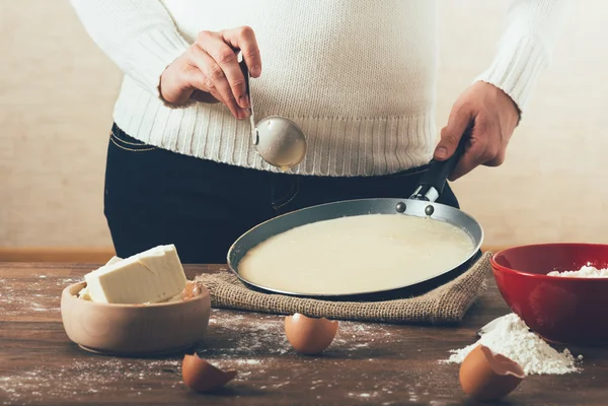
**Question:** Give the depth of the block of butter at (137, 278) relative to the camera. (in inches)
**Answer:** About 38.8 inches

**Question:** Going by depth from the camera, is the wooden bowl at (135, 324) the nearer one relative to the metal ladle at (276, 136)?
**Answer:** Yes

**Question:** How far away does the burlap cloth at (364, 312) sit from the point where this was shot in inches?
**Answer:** About 43.4 inches

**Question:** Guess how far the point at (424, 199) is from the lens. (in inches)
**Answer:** About 51.8 inches

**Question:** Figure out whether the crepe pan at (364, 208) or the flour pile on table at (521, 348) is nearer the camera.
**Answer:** The flour pile on table

